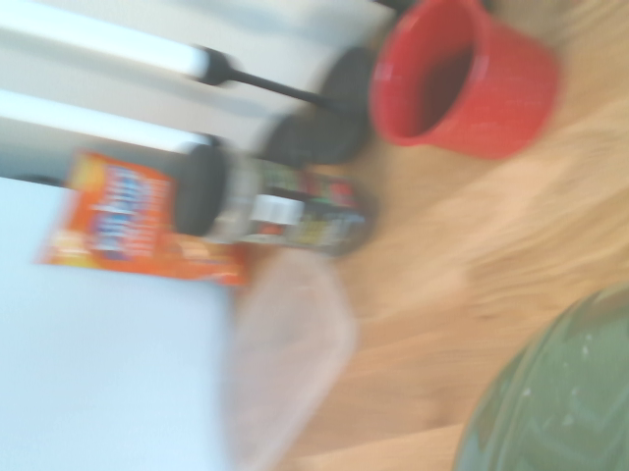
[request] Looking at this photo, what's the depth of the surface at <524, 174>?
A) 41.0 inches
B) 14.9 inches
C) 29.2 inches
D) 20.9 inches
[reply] B) 14.9 inches
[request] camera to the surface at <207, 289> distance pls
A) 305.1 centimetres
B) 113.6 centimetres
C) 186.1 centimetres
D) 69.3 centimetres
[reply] D) 69.3 centimetres
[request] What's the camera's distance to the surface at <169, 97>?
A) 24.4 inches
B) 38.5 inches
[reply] A) 24.4 inches
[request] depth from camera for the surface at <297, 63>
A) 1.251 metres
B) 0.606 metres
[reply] B) 0.606 metres
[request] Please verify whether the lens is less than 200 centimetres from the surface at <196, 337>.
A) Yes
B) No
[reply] A) Yes
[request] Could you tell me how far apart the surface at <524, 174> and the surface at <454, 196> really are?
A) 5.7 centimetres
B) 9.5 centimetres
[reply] A) 5.7 centimetres
